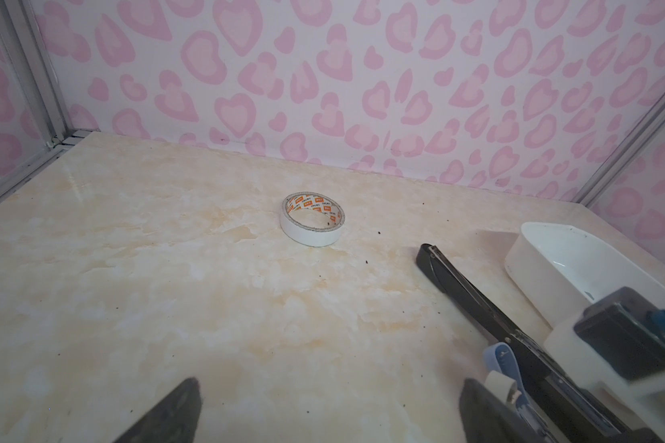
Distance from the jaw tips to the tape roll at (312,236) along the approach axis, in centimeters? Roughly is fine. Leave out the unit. 26
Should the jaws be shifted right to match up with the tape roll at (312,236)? No
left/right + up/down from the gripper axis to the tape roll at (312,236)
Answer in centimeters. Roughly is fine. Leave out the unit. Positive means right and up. -2, -7
